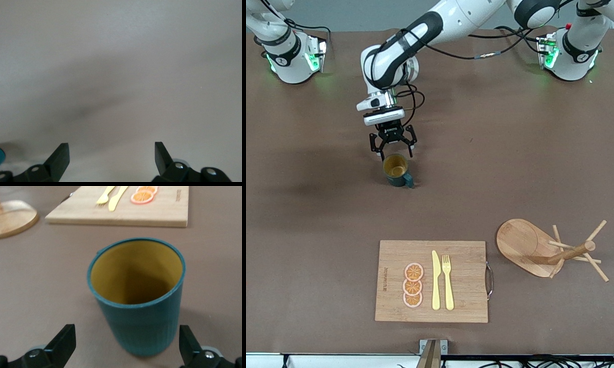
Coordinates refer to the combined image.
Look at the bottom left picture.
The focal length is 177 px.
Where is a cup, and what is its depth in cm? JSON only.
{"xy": [139, 307], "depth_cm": 11.9}
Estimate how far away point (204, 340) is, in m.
0.19
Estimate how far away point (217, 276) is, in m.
0.26
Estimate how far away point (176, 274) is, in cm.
16.5
